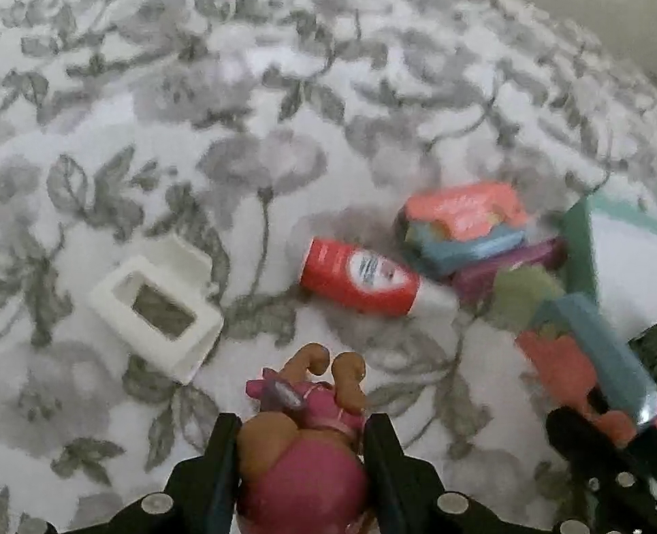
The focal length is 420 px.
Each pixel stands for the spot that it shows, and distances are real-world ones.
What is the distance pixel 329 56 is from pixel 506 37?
0.19 m

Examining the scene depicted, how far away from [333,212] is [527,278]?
10.3cm

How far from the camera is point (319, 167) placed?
0.753 ft

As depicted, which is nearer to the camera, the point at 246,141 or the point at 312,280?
the point at 312,280

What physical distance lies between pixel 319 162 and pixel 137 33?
0.19m

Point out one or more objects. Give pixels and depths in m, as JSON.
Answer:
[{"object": "small doll", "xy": [301, 492], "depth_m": 0.086}, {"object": "floral bedspread", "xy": [29, 192], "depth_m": 0.198}]

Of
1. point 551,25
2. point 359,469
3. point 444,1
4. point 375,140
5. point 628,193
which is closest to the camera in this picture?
point 359,469

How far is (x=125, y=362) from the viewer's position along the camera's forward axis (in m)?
0.17

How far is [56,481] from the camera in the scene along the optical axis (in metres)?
0.15

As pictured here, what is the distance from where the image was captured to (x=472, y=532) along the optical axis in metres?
0.06

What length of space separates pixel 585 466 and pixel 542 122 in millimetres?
248

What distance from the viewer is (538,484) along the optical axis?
0.587ft

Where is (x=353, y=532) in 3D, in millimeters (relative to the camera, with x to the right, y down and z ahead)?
(7, 66, 89)

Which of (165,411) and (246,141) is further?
(246,141)

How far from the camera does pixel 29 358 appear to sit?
16.5cm

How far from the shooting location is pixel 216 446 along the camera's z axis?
0.09m

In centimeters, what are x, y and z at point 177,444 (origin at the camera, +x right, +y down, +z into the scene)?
(-6.6, 7.7, 16.4)

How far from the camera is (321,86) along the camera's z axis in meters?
0.26
